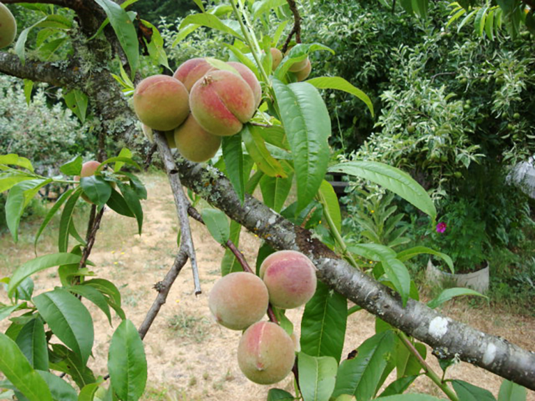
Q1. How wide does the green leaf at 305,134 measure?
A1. It's about 38 mm across.

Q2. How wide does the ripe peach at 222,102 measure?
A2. It's about 59 mm across.

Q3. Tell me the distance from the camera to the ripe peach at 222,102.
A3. Estimated at 537 mm.

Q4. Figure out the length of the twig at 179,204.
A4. close to 146 mm

